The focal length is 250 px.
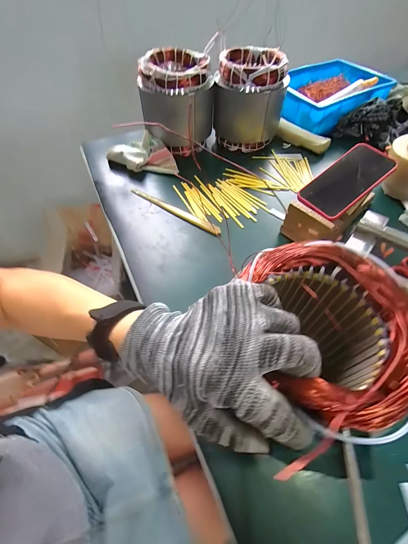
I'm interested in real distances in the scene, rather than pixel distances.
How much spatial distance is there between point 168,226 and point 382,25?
1.637 metres

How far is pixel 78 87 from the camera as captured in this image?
3.529ft

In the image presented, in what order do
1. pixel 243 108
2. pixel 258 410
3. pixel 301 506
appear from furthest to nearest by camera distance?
pixel 243 108
pixel 301 506
pixel 258 410

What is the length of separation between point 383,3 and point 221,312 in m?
1.779

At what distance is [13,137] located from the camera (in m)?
1.257

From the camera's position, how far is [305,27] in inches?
46.76

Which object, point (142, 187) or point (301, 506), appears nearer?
point (301, 506)

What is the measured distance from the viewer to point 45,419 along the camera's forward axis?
1.374 ft

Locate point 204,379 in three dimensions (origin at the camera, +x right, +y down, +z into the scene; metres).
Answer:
(0.000, 0.061, 0.144)

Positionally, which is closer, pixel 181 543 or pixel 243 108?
pixel 181 543

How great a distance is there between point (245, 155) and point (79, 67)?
84.4cm

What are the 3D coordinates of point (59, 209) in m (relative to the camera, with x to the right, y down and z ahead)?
(-0.578, -0.249, 1.019)

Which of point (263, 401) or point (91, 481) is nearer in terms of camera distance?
point (263, 401)

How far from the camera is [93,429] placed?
1.353 feet

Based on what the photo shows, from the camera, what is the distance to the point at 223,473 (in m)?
0.273

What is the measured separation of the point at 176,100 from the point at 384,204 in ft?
1.570

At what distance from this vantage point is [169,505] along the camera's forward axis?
15.07 inches

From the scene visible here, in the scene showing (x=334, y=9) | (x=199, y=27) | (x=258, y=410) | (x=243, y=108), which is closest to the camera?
(x=258, y=410)

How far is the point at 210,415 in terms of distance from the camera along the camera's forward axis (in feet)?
0.544

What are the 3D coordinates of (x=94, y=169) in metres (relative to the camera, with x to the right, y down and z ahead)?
(-0.240, -0.224, 0.558)

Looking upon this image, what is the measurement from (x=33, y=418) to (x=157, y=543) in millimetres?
259

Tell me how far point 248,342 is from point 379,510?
0.880 ft

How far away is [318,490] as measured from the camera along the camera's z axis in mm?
253
